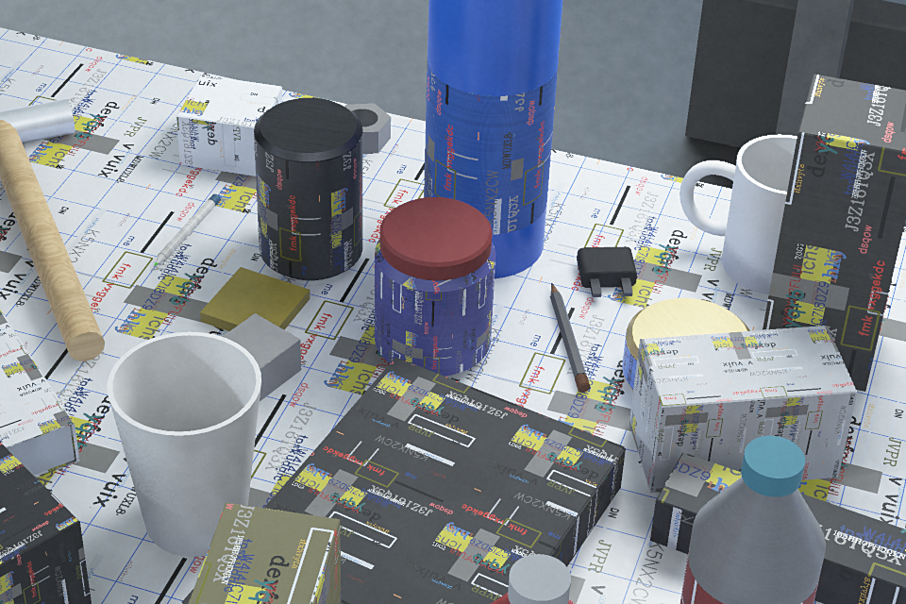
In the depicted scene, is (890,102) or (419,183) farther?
(419,183)

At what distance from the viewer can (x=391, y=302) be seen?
1219mm

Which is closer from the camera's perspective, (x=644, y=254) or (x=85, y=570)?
(x=85, y=570)

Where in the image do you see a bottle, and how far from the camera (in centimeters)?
(757,535), 93.8 centimeters

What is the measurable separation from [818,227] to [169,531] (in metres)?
0.44

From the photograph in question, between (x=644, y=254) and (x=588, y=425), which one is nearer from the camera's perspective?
(x=588, y=425)

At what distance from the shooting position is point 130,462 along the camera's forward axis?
3.561 ft

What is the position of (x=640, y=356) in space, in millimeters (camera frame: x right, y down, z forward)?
(117, 34, 1178)

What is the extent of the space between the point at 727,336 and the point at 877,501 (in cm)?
13.9

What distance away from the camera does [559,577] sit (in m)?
0.91

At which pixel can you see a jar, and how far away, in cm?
(434, 285), 119.8 cm

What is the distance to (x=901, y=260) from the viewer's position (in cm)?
136.4

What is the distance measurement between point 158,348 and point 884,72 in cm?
195.7

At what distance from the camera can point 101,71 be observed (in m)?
1.52

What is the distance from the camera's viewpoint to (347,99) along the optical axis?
3086 millimetres

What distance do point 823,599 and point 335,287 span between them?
41.2cm

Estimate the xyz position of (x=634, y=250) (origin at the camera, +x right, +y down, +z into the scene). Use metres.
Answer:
(0.132, -0.037, 1.364)

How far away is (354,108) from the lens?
57.35 inches

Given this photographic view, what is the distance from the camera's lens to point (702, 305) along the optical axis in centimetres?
126.4
